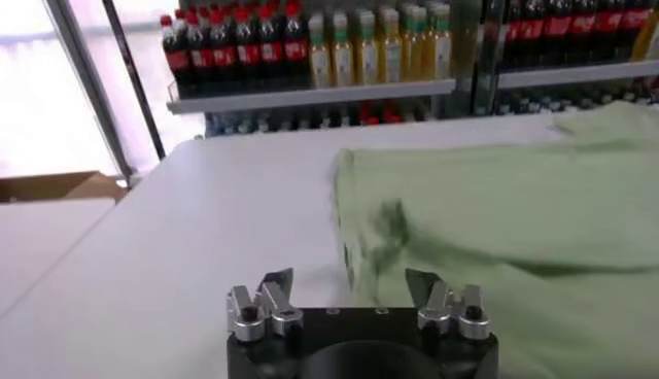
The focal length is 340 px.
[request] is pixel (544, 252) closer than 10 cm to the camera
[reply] no
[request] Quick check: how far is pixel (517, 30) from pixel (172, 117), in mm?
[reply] approximately 1434 mm
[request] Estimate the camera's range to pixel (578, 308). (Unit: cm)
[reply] approximately 21.8 cm
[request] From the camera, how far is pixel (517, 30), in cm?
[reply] approximately 95.3 cm
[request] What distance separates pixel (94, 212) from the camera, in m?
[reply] approximately 0.377 m
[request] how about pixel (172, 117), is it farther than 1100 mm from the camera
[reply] yes
